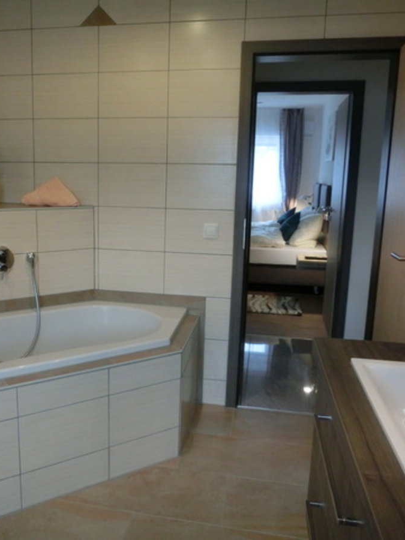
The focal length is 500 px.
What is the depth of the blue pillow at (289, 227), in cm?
630.9
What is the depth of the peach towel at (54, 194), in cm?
289.8
